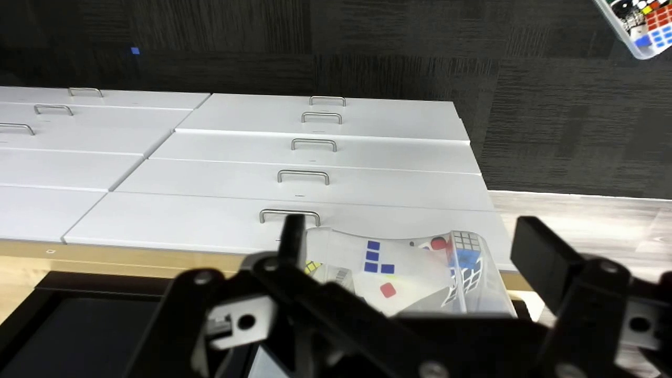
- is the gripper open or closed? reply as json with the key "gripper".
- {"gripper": "open"}
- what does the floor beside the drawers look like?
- it's mostly dark, textured carpet, with a patch of pale wood-look flooring on the right.
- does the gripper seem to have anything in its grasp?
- no, it doesn't look like it's holding anything.
- Looking at this photo, what's the depth of the box seen at (x=420, y=280)?
- 43 centimeters
- How much distance lies between point (x=20, y=182) and point (x=292, y=63), point to point?
- 85 centimeters
- how far the box seen at (x=420, y=280) from point (x=600, y=68)
- 123 centimeters
